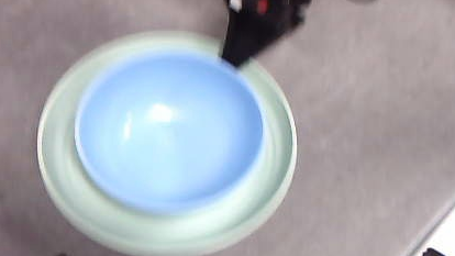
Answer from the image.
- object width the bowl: 0.15 m
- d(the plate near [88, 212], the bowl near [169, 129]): 0.10 m
